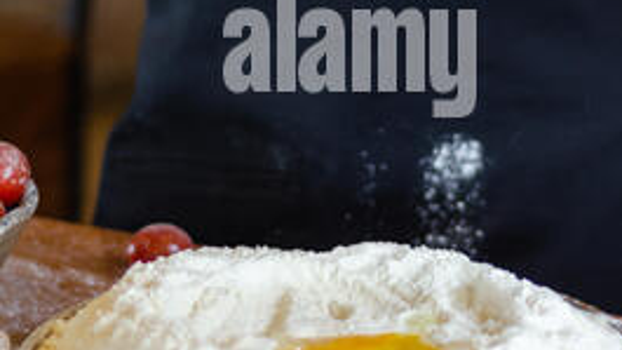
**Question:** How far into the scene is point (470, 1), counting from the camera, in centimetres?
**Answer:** 118.1cm

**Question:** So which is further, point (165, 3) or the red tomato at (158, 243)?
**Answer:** point (165, 3)

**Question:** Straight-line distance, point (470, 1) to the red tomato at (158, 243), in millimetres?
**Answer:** 256mm

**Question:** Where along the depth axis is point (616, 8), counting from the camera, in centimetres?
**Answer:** 119.1cm

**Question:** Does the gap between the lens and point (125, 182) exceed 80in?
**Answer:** no

